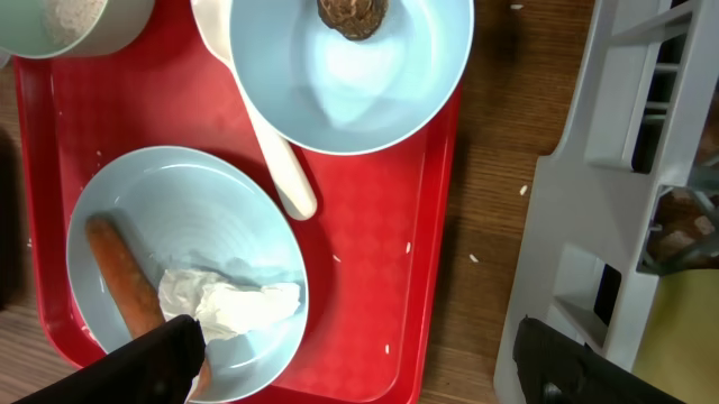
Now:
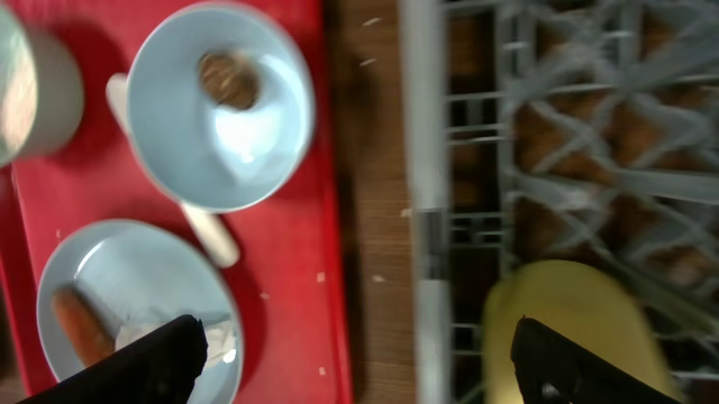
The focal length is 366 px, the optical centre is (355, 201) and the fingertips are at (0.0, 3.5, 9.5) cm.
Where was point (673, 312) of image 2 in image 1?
out of view
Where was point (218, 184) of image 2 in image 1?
[309, 121]
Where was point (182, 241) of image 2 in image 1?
[251, 182]
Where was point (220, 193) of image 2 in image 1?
[312, 132]
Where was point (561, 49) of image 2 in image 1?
out of view
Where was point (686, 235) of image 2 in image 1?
out of view
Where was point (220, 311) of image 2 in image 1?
[280, 268]
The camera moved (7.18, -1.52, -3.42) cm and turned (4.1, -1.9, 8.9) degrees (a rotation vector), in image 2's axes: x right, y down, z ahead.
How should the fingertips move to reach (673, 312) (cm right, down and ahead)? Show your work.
Same point in image 1: out of view, so can't triangulate
Depth ≈ 15.6 cm
Right of the camera ≈ 13.7 cm
Down from the camera ≈ 4.8 cm
Offset = (right, down, depth) - fingertips = (13.7, 4.8, 15.6) - (0.0, 3.5, 9.5) = (13.7, 1.3, 6.1) cm
If I closed now, would that point be between the fingertips? no
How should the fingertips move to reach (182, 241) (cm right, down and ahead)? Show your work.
Same point in image 1: (251, 182)
Lens distortion: small
Corrected for the turn = (251, 182) rotated by (-4.1, 1.9, -8.9) degrees = (264, 223)
Parallax in x = 264 - 182 = 82 px
Pixels from centre = 264 - 355 = -91 px
Depth = (focal length · move right - pixels from centre · move ahead) / parallax = (366 · 7.18 - (-91) · (-3.42)) / 82 = (2627.88 - 311.22) / 82 = 2316.66 / 82 = 28.3 cm
Right of the camera ≈ -13.5 cm
Down from the camera ≈ 3.2 cm
Offset = (right, down, depth) - fingertips = (-13.5, 3.2, 28.3) - (0.0, 3.5, 9.5) = (-13.5, -0.3, 18.8) cm
If I closed now, would that point be between the fingertips? no
